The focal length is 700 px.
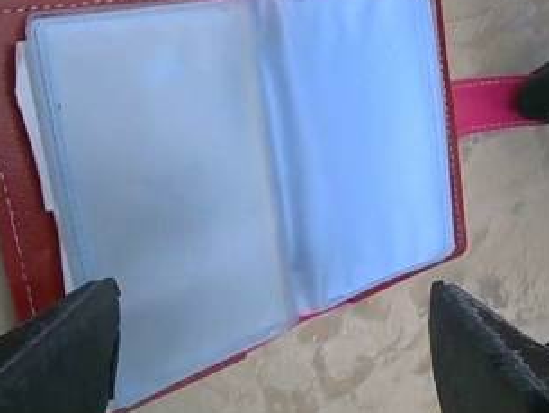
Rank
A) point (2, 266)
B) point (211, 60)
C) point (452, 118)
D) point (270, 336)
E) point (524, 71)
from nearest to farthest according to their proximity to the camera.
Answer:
point (2, 266) < point (211, 60) < point (270, 336) < point (452, 118) < point (524, 71)

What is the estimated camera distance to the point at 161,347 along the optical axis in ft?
0.598

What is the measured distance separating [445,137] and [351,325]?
72mm

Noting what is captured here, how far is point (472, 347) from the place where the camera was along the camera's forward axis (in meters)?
0.110

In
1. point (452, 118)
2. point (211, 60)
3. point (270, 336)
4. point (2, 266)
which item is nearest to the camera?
point (2, 266)

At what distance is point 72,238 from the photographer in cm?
16.6

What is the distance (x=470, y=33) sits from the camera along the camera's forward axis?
0.860 feet

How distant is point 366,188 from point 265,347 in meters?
0.058

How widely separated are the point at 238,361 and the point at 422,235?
7.6 cm

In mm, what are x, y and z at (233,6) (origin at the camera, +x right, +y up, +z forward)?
(-11, 53, 186)

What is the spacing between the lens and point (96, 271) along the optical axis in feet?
0.555

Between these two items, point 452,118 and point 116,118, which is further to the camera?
point 452,118

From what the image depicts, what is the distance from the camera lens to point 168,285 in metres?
0.181

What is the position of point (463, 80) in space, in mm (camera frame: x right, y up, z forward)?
(71, 47, 257)

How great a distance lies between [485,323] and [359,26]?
125 millimetres

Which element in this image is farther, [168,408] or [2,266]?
[168,408]

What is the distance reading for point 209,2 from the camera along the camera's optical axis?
0.596ft

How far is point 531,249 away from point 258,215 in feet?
0.538

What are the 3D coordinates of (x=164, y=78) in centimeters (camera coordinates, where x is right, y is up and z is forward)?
(-2.7, 3.2, 17.4)

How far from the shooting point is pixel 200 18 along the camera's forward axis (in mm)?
180

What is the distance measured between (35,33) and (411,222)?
0.436 feet

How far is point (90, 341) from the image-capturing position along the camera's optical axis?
0.129 metres
